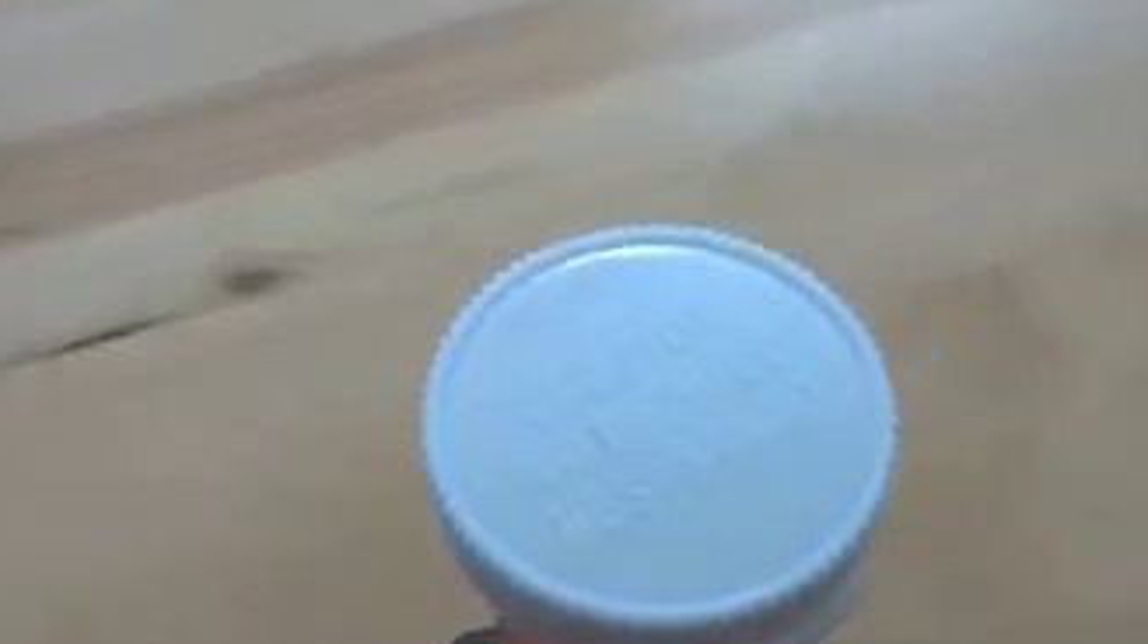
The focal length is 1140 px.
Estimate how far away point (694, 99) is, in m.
0.146
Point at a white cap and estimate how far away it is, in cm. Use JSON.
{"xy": [659, 411], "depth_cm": 6.8}
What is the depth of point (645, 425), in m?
0.067
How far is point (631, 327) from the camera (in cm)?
7.0
